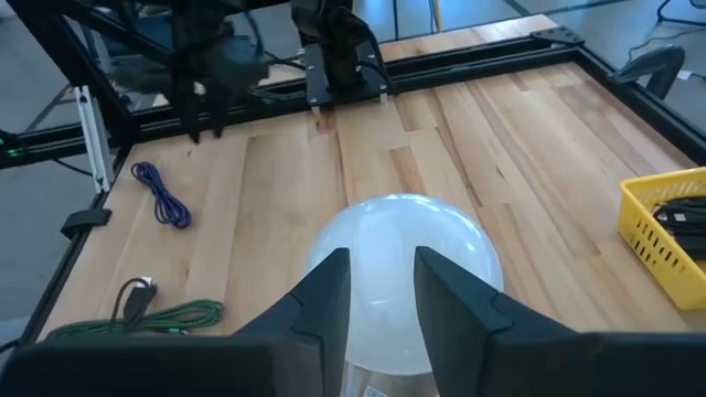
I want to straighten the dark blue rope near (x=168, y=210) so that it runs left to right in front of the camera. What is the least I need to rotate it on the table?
Approx. 48°
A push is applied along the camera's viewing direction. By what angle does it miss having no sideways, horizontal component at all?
Approx. 43°
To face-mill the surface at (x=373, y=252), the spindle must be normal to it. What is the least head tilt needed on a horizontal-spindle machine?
Approx. 85°
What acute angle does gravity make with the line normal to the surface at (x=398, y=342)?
Approx. 37°
